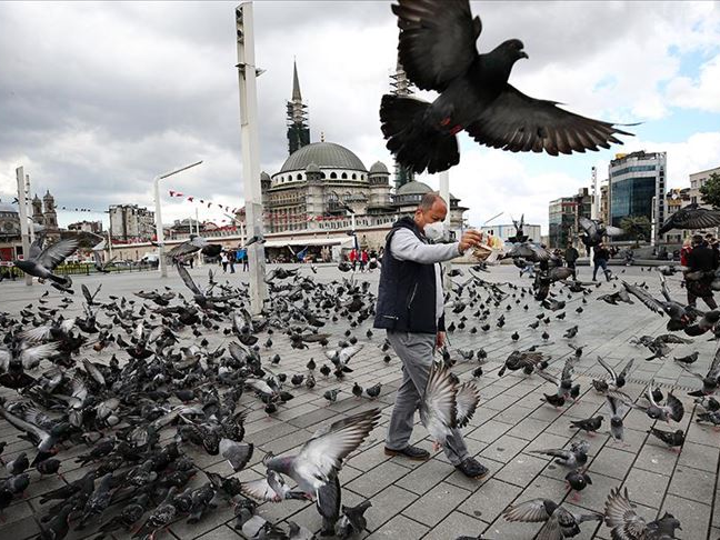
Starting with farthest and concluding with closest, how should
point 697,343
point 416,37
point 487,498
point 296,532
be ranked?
point 697,343 > point 487,498 > point 296,532 > point 416,37

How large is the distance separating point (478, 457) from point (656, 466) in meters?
1.63

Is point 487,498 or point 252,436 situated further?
point 252,436

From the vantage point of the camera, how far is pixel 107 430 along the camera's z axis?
5273mm

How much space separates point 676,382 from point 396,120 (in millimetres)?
6247

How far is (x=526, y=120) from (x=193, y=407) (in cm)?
429

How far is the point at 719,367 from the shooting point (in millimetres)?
5258

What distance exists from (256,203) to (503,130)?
1007 centimetres

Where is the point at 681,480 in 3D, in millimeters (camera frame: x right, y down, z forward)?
(2828, 1848, 3586)

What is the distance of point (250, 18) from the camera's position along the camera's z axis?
11546mm

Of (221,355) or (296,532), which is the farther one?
(221,355)

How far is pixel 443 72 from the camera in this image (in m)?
2.30

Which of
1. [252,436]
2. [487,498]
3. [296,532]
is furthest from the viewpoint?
[252,436]

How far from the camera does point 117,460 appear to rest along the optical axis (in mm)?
4101

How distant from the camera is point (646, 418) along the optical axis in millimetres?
4924

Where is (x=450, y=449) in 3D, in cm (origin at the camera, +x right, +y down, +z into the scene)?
(83, 164, 383)

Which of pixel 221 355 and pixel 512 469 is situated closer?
pixel 512 469

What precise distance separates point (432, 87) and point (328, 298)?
12.0m

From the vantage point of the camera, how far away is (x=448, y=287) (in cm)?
1467

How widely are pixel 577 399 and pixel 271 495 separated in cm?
443

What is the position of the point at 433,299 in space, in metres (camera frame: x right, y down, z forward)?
(0.66, 0.26, 3.73)

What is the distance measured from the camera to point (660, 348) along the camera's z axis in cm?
655

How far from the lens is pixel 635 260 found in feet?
107
